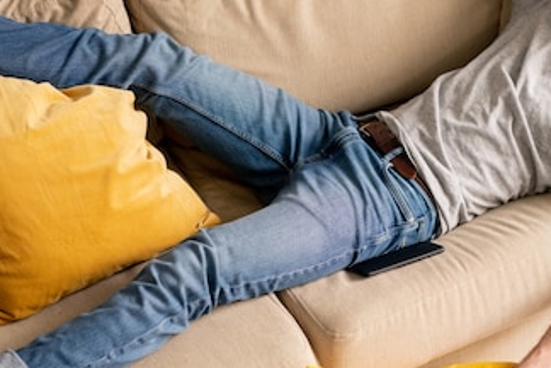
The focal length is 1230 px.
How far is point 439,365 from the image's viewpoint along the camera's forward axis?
2.20 metres

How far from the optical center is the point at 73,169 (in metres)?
2.07

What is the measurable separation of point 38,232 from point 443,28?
0.94 m

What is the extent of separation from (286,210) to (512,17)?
650mm

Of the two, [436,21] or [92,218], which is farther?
[436,21]

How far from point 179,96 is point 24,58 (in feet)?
0.92

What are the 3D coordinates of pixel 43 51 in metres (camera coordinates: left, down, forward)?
(0.41, -0.23, 2.20)

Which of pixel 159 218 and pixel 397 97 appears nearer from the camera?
pixel 159 218

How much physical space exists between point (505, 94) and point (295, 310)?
578 mm

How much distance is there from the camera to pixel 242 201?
2346 millimetres

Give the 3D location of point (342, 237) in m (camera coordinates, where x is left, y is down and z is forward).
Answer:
(-0.12, 0.09, 2.14)

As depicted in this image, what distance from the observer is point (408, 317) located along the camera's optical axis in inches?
80.6

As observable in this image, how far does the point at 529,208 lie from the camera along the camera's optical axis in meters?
2.22

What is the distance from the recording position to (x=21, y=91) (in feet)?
6.94

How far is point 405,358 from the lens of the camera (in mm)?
2078

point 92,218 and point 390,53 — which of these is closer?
point 92,218

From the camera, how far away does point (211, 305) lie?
207 cm

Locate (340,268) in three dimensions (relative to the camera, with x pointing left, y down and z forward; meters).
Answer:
(-0.12, 0.15, 2.16)

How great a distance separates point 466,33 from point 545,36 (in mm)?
218

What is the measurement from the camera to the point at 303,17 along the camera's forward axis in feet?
7.81

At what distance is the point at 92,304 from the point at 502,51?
2.99 ft
